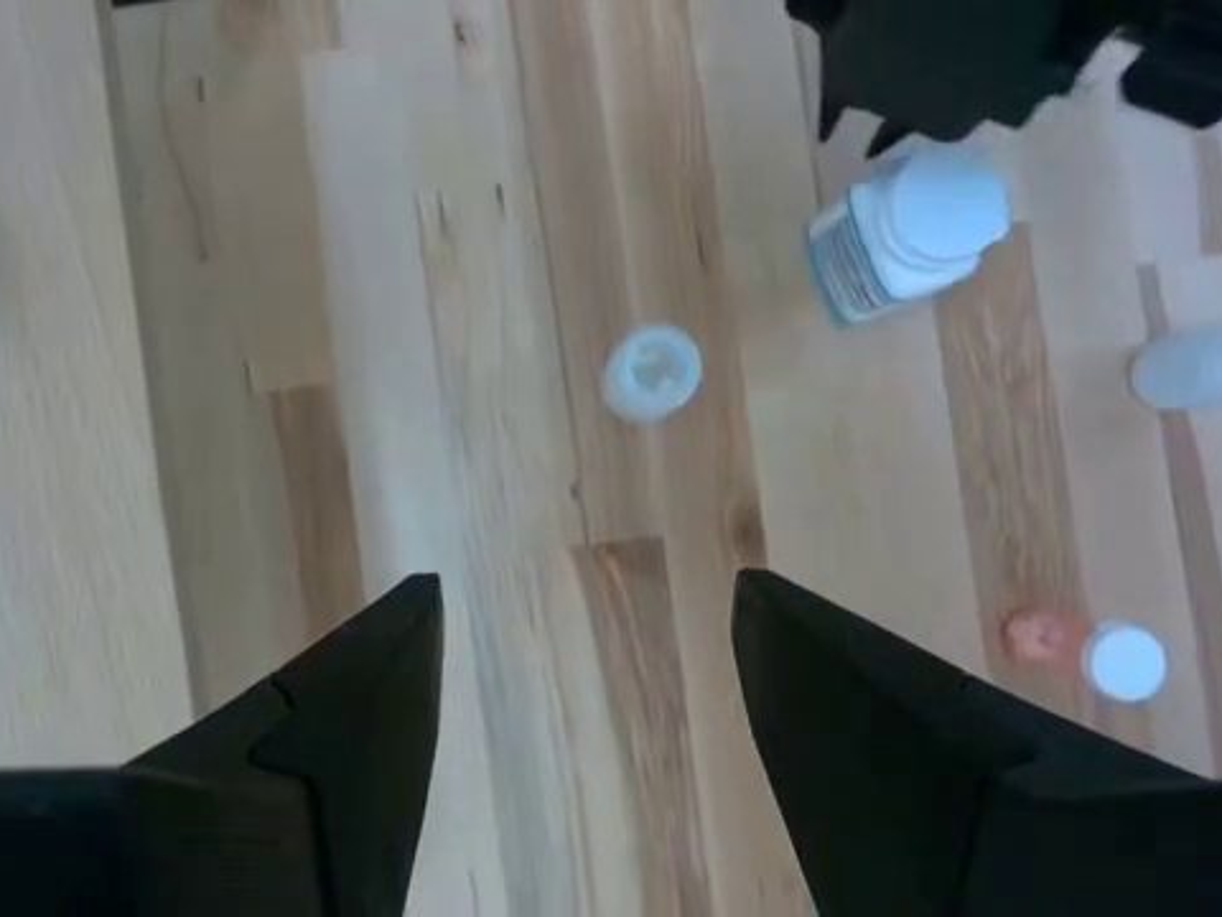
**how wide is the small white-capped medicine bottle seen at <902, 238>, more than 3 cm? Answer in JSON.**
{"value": true}

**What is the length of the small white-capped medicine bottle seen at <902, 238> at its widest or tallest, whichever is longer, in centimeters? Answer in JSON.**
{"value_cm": 7.9}

